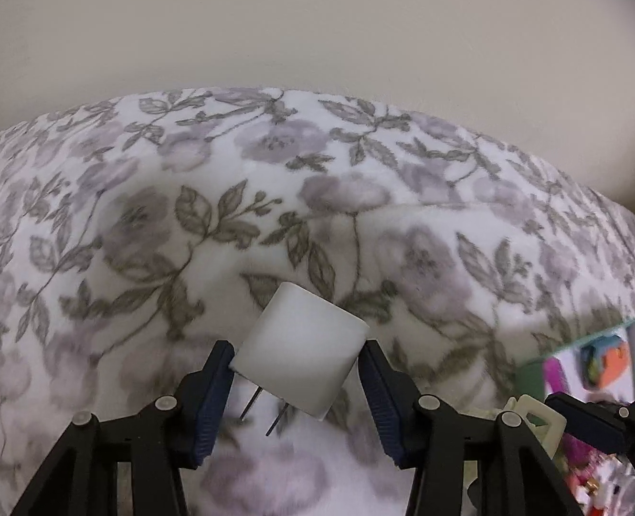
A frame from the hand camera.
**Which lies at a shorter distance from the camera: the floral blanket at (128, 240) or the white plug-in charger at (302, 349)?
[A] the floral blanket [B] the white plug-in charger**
[B]

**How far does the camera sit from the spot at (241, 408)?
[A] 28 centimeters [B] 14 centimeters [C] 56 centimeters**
[B]

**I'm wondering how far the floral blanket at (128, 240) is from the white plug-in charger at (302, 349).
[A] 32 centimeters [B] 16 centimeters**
[B]

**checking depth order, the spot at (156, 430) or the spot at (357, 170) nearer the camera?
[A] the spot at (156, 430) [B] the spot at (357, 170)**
[A]

